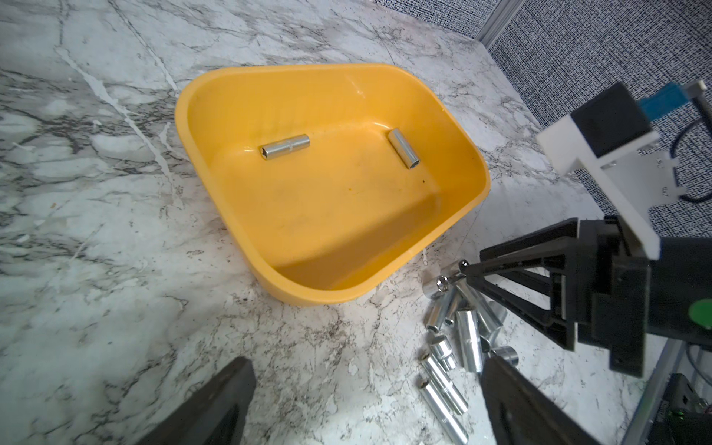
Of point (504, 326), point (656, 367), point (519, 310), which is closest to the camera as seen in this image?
point (519, 310)

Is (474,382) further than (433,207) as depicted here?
No

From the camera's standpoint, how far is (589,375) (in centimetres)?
27.5

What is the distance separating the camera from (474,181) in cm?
24.6

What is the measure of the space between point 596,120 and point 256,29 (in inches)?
12.84

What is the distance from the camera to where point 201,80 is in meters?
0.145

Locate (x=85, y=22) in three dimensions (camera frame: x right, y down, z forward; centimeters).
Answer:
(-21.9, -15.0, 19.8)

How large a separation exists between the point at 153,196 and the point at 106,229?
0.030 meters

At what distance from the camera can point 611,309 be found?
0.446 ft

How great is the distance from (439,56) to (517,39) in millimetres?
288

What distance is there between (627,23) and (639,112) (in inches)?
22.93

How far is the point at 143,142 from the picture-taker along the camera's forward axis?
0.584 ft

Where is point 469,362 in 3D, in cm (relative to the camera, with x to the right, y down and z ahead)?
(8.6, 10.5, 20.4)

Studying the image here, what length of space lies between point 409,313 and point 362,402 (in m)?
0.072

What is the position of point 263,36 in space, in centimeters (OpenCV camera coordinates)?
(-11.4, -20.1, 28.2)

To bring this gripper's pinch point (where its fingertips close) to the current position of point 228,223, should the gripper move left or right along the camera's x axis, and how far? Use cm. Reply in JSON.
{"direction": "left", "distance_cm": 6.4}

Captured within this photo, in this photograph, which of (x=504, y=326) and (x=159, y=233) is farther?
(x=504, y=326)

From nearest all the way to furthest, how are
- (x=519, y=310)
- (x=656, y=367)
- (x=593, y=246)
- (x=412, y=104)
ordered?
(x=593, y=246) < (x=519, y=310) < (x=412, y=104) < (x=656, y=367)

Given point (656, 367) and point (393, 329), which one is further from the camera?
point (656, 367)

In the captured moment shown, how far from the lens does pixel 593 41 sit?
1.657 ft

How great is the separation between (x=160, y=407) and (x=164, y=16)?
30.1 centimetres

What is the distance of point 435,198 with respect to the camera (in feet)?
0.934

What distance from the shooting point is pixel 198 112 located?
14.8 cm

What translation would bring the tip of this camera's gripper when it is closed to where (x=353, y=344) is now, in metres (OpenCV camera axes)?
(-0.007, 0.030, 0.085)

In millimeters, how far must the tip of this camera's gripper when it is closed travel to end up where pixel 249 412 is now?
92

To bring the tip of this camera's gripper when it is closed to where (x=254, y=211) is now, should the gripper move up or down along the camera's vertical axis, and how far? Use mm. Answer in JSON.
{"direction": "up", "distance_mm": 61}

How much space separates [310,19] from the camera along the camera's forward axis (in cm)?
33.7
